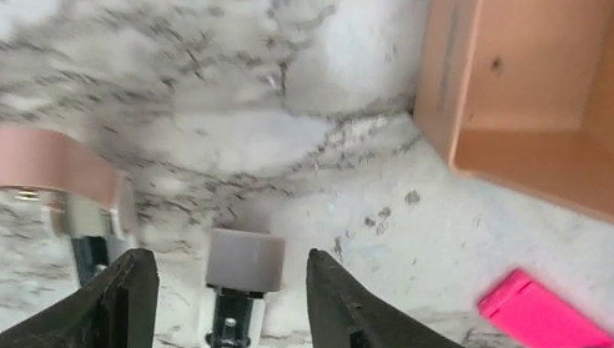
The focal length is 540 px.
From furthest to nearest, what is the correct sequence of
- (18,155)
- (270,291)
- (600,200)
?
(270,291) → (600,200) → (18,155)

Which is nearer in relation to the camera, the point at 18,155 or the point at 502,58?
the point at 18,155

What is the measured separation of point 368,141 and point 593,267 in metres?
0.113

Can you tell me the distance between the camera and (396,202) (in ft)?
0.718

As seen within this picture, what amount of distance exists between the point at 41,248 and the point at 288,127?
115mm

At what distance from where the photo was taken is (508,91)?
0.662 ft

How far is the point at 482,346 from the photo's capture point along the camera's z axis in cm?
25.1

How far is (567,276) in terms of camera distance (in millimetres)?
238

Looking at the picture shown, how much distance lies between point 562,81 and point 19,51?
192 millimetres

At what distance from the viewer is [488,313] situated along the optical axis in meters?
0.236

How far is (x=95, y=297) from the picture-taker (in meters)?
0.101

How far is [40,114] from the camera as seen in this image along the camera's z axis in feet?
0.632

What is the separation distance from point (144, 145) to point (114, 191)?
0.027 metres

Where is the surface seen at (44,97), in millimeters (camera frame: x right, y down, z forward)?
(-97, -28, 190)

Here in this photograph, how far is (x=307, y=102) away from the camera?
0.200 metres

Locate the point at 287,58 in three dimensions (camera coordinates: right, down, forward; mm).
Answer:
(-7, -41, 192)

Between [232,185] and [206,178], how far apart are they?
0.034 ft

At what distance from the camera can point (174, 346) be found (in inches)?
9.42

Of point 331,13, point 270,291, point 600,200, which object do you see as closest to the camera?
point 600,200

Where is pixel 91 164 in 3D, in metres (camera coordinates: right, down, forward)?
(-0.066, -0.003, 0.159)

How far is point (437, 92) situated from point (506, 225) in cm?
7.7

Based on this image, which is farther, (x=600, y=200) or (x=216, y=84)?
(x=216, y=84)

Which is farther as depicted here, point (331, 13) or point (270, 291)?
point (270, 291)
